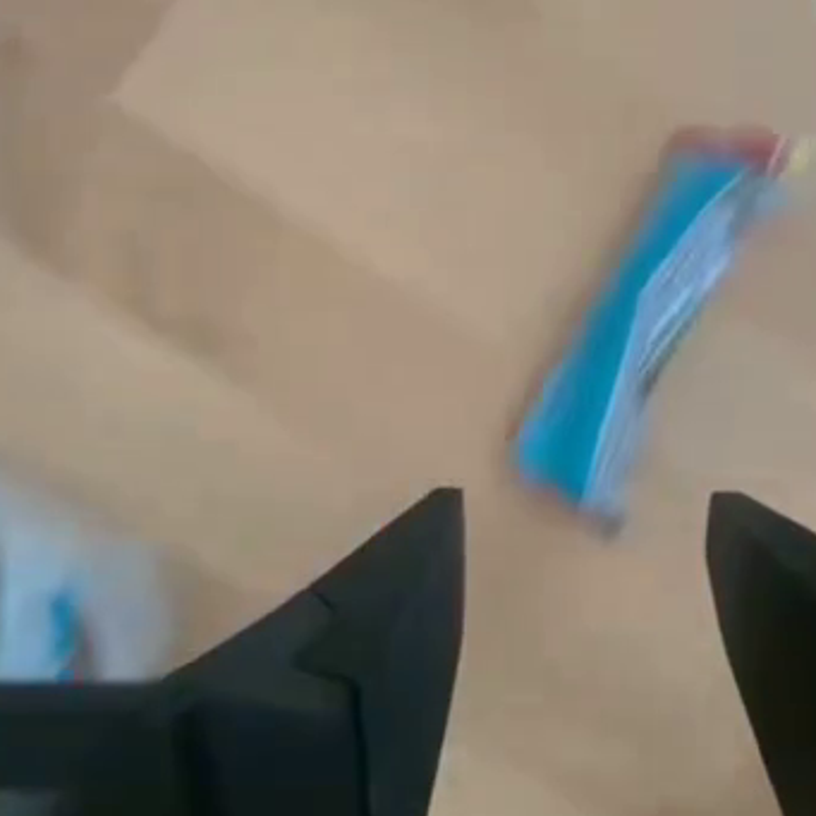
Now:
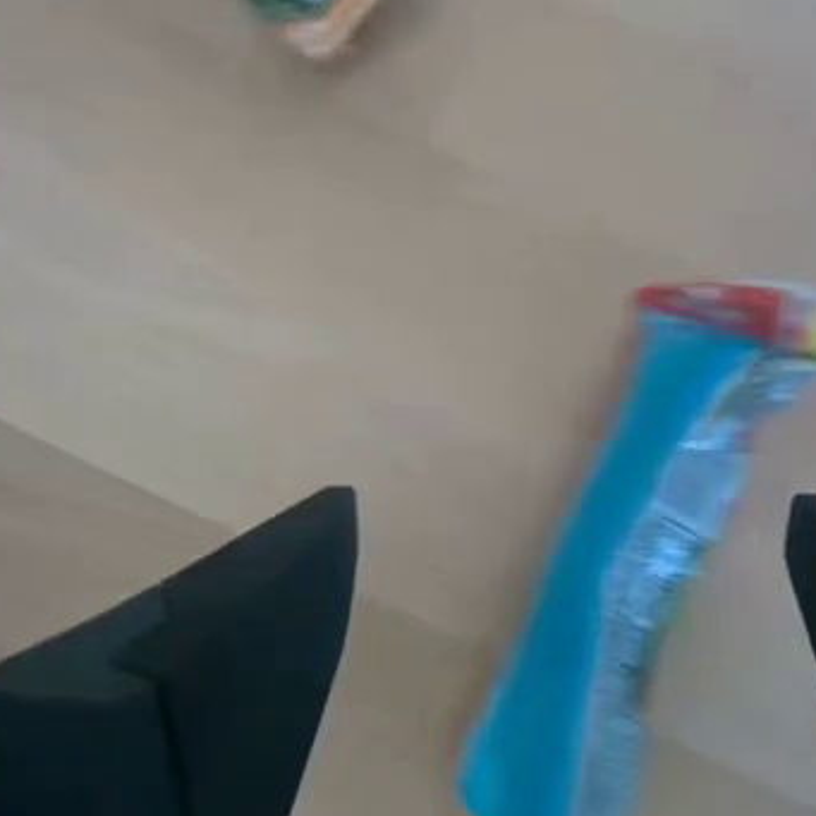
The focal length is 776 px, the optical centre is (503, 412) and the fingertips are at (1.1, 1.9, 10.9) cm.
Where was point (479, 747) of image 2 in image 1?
[537, 419]
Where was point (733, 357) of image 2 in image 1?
[737, 167]
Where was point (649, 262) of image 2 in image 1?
[678, 109]
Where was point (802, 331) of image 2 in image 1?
[787, 157]
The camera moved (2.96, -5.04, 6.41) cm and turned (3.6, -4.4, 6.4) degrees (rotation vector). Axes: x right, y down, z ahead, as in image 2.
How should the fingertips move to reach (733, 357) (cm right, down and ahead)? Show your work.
Match in image 1: (737, 167)
Lens distortion: small
Corrected for the turn = (737, 167) rotated by (-3.6, 4.4, -6.4) degrees = (772, 186)
Shift in y = 186 - 357 = -171 px
Pixels from centre = 186 - 412 = -226 px
Depth = (focal length · move down - pixels from centre · move ahead) / shift = (776 · (-5.04) - (-226) · 6.41) / (-171) = (-3911.04 - (-1448.66)) / (-171) = -2462.38 / (-171) = 14.4 cm
Right of the camera = (x - centre x) · depth / focal length = (733 - 503) · 14.4 / 776 = 4.3 cm
Down from the camera = (y - centre y) · depth / focal length = (357 - 412) · 14.4 / 776 = -1.0 cm
Offset = (right, down, depth) - fingertips = (4.3, -1.0, 14.4) - (1.1, 1.9, 10.9) = (3.2, -2.9, 3.5) cm
Would closing now pinch that exact spot? no
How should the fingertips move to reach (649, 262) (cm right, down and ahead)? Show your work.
Match in image 1: (678, 109)
Lens distortion: small
Corrected for the turn = (678, 109) rotated by (-3.6, 4.4, -6.4) degrees = (705, 138)
Shift in y = 138 - 262 = -124 px
Pixels from centre = 138 - 412 = -274 px
Depth = (focal length · move down - pixels from centre · move ahead) / shift = (776 · (-5.04) - (-274) · 6.41) / (-124) = (-3911.04 - (-1756.34)) / (-124) = -2154.7 / (-124) = 17.4 cm
Right of the camera = (x - centre x) · depth / focal length = (649 - 503) · 17.4 / 776 = 3.3 cm
Down from the camera = (y - centre y) · depth / focal length = (262 - 412) · 17.4 / 776 = -3.4 cm
Offset = (right, down, depth) - fingertips = (3.3, -3.4, 17.4) - (1.1, 1.9, 10.9) = (2.2, -5.3, 6.5) cm
Would closing now pinch that exact spot? no
